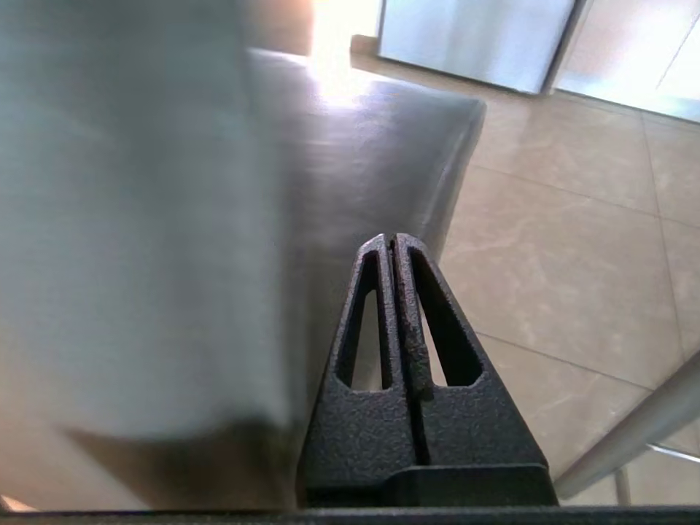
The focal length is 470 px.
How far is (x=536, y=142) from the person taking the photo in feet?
5.094

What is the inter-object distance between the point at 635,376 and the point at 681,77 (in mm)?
1241

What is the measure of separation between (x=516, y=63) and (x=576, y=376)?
1.224m

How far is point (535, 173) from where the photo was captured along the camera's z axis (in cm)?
142.1

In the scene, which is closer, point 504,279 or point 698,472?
point 698,472

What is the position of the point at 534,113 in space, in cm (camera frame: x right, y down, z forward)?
(67.4, -54.3, 169.2)

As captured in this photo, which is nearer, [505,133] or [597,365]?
[597,365]

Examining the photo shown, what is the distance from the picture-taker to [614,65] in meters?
1.654

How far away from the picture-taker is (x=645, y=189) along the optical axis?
1.400 metres

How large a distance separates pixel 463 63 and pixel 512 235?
87.2cm

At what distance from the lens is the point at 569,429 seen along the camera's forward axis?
841mm

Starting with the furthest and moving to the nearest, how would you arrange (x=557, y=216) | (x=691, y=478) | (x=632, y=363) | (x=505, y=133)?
1. (x=505, y=133)
2. (x=557, y=216)
3. (x=632, y=363)
4. (x=691, y=478)

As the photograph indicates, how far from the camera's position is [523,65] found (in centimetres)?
167.9

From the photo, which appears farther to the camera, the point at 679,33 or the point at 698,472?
the point at 679,33

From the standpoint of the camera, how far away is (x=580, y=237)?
1.222m

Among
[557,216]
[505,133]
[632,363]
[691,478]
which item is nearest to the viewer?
[691,478]

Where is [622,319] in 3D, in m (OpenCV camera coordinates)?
(0.609, 0.128, 1.032)

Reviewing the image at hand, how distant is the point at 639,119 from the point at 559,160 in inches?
19.96

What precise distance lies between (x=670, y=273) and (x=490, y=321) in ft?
1.713

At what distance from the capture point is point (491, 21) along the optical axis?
1629 millimetres

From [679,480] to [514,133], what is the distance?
1.141m

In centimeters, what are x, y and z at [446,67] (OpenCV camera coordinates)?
(37.3, -75.1, 179.5)

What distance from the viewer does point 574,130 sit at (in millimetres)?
1622
